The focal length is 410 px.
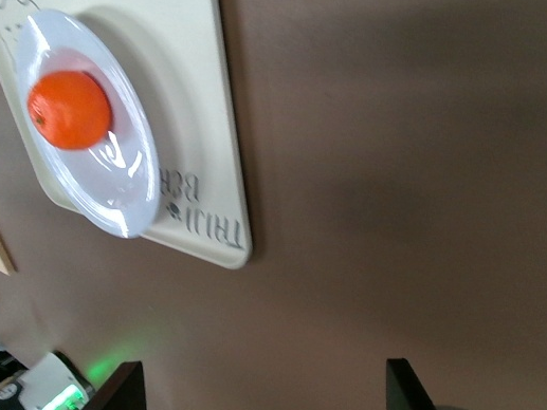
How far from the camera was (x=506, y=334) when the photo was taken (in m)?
0.26

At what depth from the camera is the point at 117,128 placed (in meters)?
0.43

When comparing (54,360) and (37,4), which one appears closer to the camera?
(37,4)

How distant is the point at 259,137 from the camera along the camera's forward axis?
319mm

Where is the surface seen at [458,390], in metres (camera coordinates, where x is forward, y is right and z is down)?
(0.296, 0.139, 0.140)

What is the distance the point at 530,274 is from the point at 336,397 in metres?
0.23

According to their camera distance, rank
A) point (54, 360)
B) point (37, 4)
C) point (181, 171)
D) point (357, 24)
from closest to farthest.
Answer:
point (357, 24), point (181, 171), point (37, 4), point (54, 360)

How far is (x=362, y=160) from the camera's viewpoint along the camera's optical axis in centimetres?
27.1

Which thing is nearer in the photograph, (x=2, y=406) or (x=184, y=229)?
(x=184, y=229)

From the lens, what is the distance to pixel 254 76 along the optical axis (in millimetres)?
299

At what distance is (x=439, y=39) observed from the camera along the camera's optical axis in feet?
0.70

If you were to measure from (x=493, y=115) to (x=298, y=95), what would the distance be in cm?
12.4

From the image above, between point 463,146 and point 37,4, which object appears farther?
point 37,4

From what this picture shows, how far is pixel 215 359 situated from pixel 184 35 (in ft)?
1.23

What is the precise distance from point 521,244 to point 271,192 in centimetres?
18.3

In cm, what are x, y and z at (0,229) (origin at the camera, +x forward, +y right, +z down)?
(84.4, -54.9, 5.0)

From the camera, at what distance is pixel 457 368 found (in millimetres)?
289

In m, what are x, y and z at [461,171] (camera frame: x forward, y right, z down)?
(0.233, 0.109, -0.019)

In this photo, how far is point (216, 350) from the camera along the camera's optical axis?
49.7 cm

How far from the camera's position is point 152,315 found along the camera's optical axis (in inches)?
22.29

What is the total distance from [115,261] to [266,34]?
408mm

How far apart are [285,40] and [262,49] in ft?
0.07

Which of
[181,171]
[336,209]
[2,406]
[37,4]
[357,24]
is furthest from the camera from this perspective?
[2,406]
